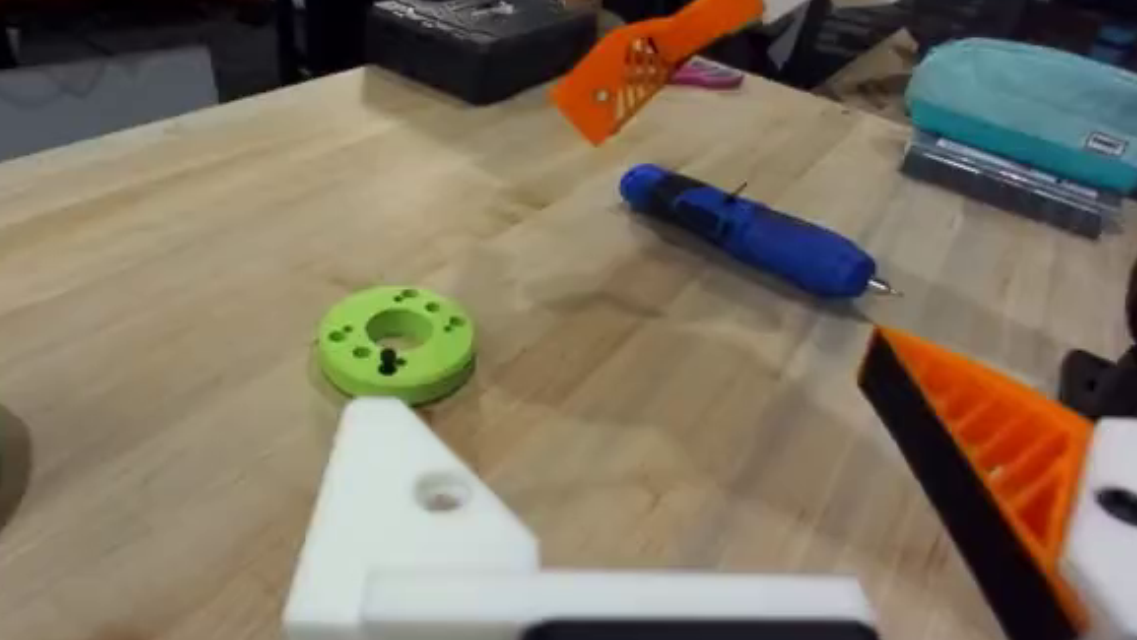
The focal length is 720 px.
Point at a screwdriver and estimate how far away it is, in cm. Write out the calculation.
Position in the image: (767, 237)
Endpoints: (626, 173), (892, 294)
Span in the image = √((892 − 626)² + (294 − 173)²) = 292 px
True span ≈ 22.4 cm
Depth = focal length × true span ÷ span in the image = 720 × 22.4 ÷ 292 = 55.2 cm
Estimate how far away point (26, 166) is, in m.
0.533
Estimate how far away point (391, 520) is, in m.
0.105
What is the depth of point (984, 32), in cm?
159.5
